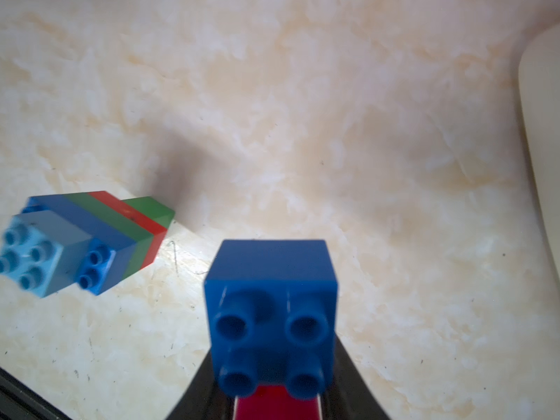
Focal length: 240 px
In the real scene, the surface at (128,325) and the surface at (335,190) are separated by 10.0 in, point to point.
The direct distance between the surface at (134,267) and the surface at (85,184) works out to 5.2 in.
The surface at (354,273) sits 9.0 in from the camera.
The distance between the lens and the surface at (85,184) is 9.5 in.
The surface at (134,267) sits 6.8 in from the camera.
